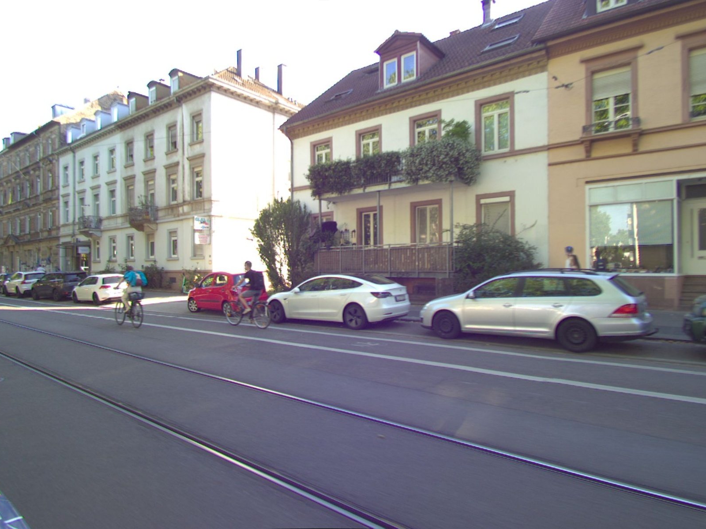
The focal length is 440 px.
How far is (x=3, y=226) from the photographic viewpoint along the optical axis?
165 feet

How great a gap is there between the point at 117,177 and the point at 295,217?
20447 millimetres

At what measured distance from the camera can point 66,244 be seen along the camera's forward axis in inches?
1507

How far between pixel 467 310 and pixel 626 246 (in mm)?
7068

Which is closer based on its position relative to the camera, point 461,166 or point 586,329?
point 586,329

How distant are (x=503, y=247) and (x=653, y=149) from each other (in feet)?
15.6

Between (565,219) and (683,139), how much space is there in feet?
11.6

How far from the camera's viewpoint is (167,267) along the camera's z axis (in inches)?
1126

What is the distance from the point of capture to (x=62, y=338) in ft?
31.2

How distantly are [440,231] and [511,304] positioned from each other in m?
8.24

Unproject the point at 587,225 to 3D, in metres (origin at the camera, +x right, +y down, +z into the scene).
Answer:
(7.22, -1.19, 14.07)

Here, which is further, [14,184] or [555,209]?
[14,184]

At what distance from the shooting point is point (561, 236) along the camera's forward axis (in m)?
14.5

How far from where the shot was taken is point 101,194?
3450 centimetres

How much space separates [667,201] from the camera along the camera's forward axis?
13.0 m

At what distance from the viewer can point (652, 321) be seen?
8.04 meters

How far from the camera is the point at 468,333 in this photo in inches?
398

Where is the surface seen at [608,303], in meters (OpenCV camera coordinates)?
(4.51, 0.66, 8.11)

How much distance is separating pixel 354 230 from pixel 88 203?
28184 mm

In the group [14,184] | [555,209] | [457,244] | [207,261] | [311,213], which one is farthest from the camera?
[14,184]

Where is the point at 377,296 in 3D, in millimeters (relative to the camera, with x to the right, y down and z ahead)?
(609, 771, 11164)

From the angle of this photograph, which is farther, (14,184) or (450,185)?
(14,184)

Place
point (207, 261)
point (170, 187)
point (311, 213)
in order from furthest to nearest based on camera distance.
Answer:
point (170, 187) → point (207, 261) → point (311, 213)
